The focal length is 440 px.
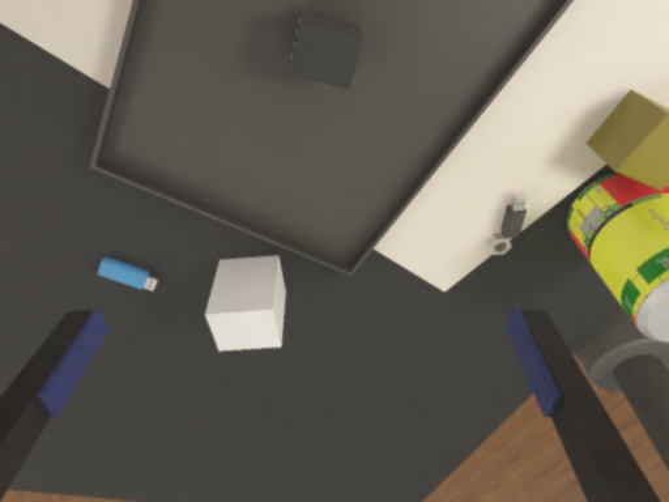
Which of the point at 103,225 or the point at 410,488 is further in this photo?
the point at 410,488

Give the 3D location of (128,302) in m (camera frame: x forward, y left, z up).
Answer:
(0.406, 0.190, -0.048)

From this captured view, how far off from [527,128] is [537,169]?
0.118 feet

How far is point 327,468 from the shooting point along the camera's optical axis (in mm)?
628

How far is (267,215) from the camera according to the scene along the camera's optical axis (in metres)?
0.34

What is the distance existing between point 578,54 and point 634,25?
1.29 inches

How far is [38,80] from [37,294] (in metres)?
0.20

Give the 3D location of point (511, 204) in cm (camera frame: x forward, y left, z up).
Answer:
(34.5, -13.8, 3.6)

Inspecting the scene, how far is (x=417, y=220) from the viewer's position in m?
0.35

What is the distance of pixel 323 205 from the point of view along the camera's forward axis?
1.109 feet

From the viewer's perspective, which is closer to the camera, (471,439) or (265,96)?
(265,96)

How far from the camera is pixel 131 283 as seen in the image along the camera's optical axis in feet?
1.25

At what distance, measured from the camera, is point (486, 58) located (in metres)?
0.27

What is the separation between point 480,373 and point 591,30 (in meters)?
0.35

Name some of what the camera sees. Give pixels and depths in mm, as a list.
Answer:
- plug (514, 216): 338 mm
- can (627, 246): 287 mm
- nut (499, 247): 368 mm
- tray (301, 137): 302 mm
- block (247, 303): 333 mm

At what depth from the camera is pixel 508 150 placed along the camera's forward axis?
31.6cm

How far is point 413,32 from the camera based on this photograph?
0.858ft

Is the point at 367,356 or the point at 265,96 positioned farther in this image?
the point at 367,356
